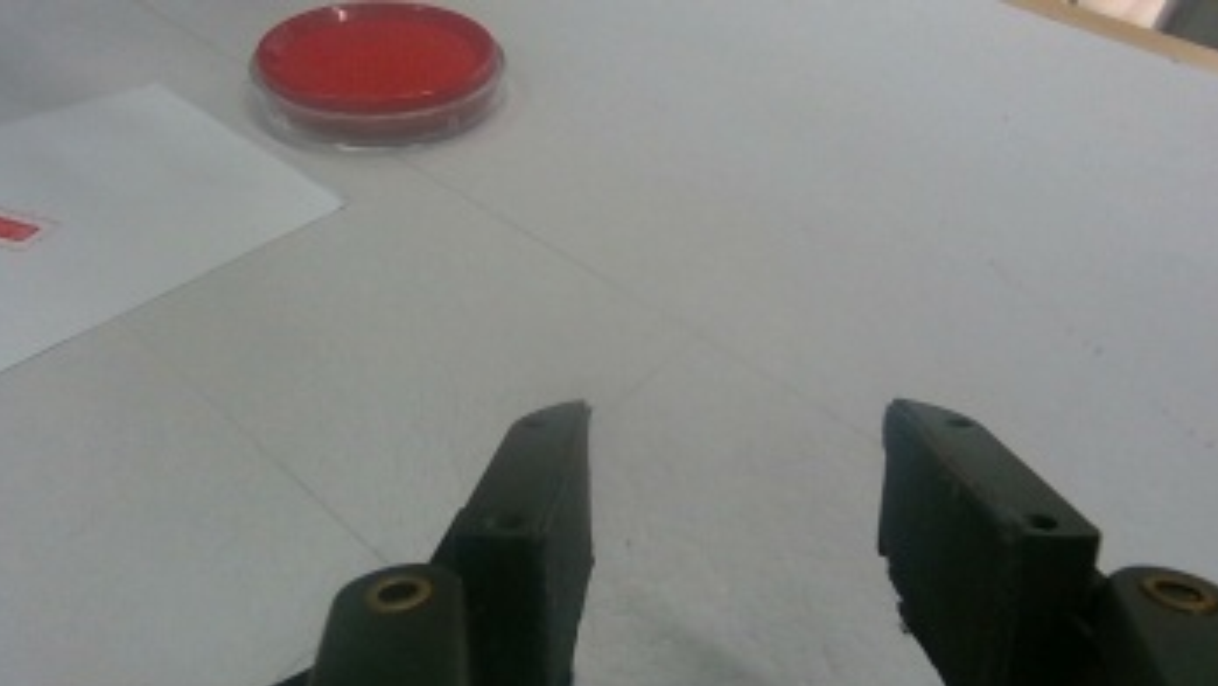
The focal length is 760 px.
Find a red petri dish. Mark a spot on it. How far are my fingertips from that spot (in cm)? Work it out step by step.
Where the fingertips would meet: pixel (730, 463), depth ~ 11.2 cm
Red petri dish: pixel (376, 75), depth ~ 23.8 cm
Ahead = object depth - fingertip depth = 23.8 - 11.2 = 12.6 cm
Right of the fingertips ~ -10.2 cm
Down from the fingertips ~ -11.5 cm
Straight-line distance = sqrt(ahead**2 + right**2 + down**2) = sqrt(12.6**2 + (-10.2)**2 + (-11.5)**2) = 19.9 cm
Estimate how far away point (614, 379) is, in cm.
18.0
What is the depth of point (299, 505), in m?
0.150
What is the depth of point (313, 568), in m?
0.142
